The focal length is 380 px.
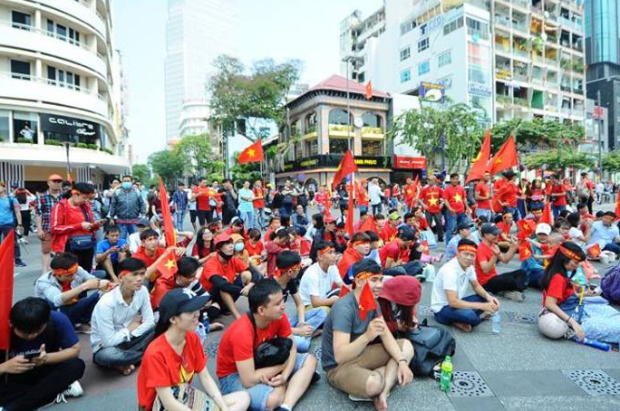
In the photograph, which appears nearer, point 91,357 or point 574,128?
point 91,357

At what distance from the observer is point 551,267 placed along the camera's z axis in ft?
14.0

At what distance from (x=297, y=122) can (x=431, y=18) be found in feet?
62.8

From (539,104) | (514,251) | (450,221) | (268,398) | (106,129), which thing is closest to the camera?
(268,398)

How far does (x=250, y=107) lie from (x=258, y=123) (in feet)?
7.07

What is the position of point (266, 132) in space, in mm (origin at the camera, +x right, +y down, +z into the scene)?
(-4311, -7486, 38748)

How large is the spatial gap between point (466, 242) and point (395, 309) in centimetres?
134

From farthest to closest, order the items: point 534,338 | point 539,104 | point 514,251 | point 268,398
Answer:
point 539,104 > point 514,251 > point 534,338 > point 268,398

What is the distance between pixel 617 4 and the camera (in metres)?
64.1

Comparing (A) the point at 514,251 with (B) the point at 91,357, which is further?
(A) the point at 514,251

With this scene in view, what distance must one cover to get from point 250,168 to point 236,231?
3708 centimetres

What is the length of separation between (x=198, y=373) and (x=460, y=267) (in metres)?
3.31

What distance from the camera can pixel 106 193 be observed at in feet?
54.9

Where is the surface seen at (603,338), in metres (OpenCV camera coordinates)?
(3.30, 1.49, 4.14)

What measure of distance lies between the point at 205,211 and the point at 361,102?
29.2 metres

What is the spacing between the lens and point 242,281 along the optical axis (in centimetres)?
551

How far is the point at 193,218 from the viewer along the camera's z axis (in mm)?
14003

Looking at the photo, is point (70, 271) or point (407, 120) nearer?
point (70, 271)

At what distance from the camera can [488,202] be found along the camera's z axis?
989 cm

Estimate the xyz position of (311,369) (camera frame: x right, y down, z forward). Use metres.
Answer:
(0.02, 1.45, 3.41)

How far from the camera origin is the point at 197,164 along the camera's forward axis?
6419 centimetres

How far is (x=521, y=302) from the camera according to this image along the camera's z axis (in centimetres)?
572

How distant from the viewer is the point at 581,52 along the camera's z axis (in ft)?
153
